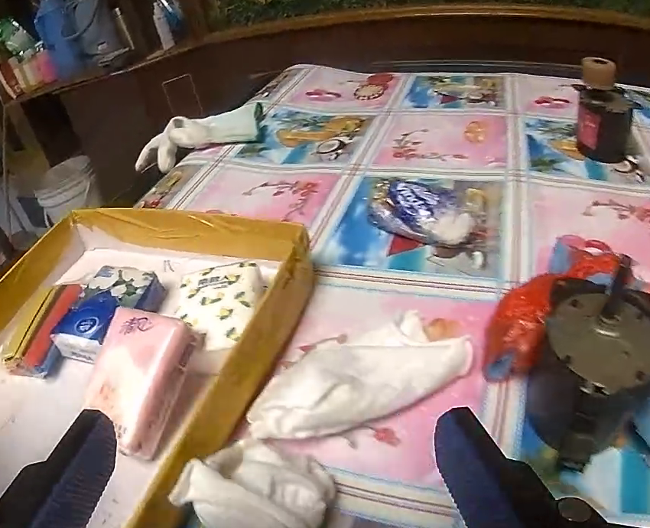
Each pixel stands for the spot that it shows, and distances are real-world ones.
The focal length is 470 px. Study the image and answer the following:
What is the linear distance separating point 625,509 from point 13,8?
2477mm

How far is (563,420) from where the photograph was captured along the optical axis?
7.16 inches

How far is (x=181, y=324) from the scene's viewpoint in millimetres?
234

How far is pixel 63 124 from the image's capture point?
1927mm

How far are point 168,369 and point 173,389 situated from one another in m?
0.01

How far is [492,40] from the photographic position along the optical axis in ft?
3.70

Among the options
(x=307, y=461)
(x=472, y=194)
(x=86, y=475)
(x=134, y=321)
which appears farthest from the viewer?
(x=472, y=194)

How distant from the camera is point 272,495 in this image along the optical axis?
0.17 m

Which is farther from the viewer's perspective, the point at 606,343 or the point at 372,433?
the point at 372,433

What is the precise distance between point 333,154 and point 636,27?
1082mm

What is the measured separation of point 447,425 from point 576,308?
0.12m

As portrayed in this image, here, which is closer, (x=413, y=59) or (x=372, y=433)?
(x=372, y=433)

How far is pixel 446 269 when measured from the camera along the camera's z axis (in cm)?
30.8

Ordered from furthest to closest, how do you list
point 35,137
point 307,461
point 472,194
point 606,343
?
1. point 35,137
2. point 472,194
3. point 307,461
4. point 606,343

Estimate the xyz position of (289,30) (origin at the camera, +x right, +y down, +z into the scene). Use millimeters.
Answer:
(-93, -707, 1307)

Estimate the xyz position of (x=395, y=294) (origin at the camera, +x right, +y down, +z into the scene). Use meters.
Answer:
(0.045, 0.019, 0.299)

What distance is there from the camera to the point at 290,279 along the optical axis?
0.914 ft

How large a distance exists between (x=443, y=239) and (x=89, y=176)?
1.86 m

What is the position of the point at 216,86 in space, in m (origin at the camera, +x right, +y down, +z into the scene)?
(-0.361, -0.614, 1.508)

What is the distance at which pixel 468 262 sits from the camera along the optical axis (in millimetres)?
310

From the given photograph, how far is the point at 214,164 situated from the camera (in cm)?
48.1

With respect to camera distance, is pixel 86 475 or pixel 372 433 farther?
pixel 372 433

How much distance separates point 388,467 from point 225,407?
3.31 inches
